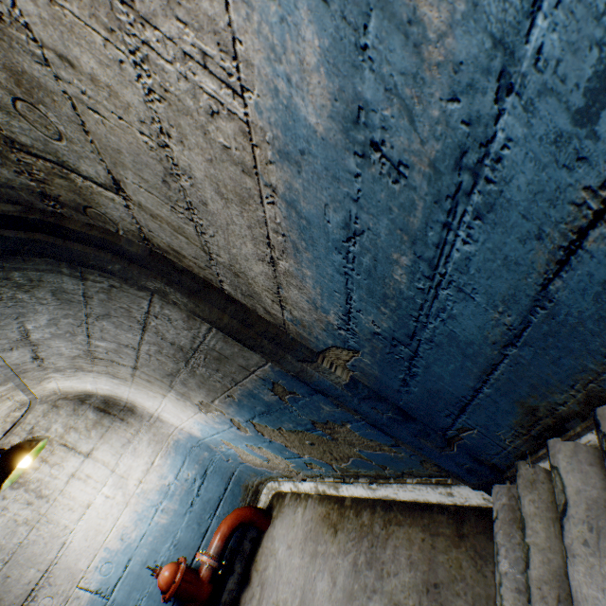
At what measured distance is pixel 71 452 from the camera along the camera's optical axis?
3.36 meters

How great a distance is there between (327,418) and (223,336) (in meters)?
0.86

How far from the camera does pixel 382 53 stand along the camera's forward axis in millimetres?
565

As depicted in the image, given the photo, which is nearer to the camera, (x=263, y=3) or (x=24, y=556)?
(x=263, y=3)

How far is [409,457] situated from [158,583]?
313 centimetres

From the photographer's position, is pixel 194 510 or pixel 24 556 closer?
pixel 24 556

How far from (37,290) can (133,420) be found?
287 cm

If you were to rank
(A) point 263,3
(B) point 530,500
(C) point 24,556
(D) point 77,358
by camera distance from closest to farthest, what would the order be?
(A) point 263,3 → (B) point 530,500 → (D) point 77,358 → (C) point 24,556

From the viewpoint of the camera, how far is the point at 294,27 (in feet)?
1.91

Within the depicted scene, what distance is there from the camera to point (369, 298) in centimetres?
103

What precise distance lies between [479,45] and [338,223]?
45 centimetres

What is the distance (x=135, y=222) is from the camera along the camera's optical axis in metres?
1.14

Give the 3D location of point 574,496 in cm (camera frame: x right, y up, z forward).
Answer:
(97, -69, 108)

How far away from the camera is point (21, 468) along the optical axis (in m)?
2.74

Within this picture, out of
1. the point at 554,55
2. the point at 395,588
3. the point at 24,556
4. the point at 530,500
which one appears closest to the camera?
the point at 554,55

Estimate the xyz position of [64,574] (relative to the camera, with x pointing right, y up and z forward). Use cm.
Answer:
(-234, -267, 298)

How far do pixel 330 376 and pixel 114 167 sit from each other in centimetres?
117

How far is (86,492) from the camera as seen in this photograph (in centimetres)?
331

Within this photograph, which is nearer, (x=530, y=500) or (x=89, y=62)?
(x=89, y=62)

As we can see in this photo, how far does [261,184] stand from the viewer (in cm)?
85

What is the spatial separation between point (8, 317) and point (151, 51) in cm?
169

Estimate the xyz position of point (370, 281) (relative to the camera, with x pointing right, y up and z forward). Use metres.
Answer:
(0.22, 0.07, 0.98)

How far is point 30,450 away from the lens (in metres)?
2.55
